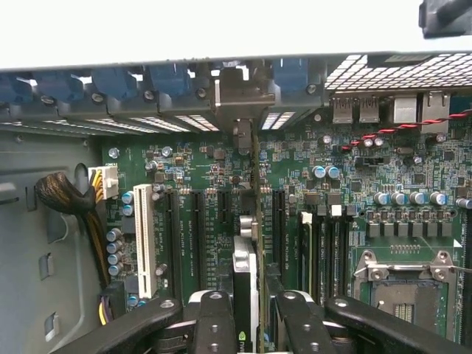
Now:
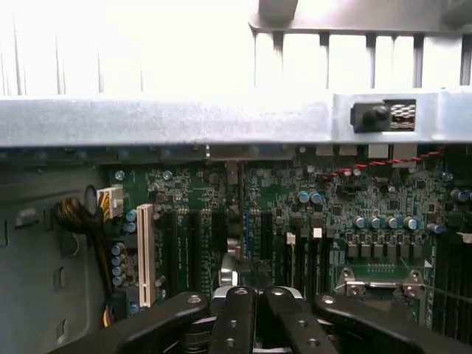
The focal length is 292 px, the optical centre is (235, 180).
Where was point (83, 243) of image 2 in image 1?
[74, 226]
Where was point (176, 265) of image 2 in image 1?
[179, 252]
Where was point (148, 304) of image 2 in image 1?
[149, 295]
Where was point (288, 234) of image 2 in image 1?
[303, 213]
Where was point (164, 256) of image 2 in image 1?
[165, 241]
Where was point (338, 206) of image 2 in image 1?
[358, 181]
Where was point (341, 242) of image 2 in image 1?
[361, 221]
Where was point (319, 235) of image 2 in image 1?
[338, 213]
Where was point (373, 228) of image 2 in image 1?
[397, 205]
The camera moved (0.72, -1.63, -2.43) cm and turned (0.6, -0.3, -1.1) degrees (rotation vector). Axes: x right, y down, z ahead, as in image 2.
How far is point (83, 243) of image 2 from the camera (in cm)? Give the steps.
In image 1: (74, 226)
Lens distortion: small
With the camera's turn undone = (74, 226) rotated by (-0.6, 0.3, 1.1) degrees = (75, 226)
Disparity in y = 226 - 243 = -17 px
Pixels from centre = 226 - 180 = 46 px
Depth = (focal length * move down - pixels from centre * move ahead) / disparity = (292 * (-1.63) - 46 * (-2.43)) / (-17) = (-475.96 - (-111.78)) / (-17) = -364.18 / (-17) = 21.4 cm
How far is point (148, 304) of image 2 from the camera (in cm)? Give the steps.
In image 1: (149, 295)
Lens distortion: small
With the camera's turn undone = (149, 295) rotated by (-0.6, 0.3, 1.1) degrees = (148, 297)
Disparity in y = 297 - 304 = -7 px, too small to triangulate
Depth: about 24.3 cm
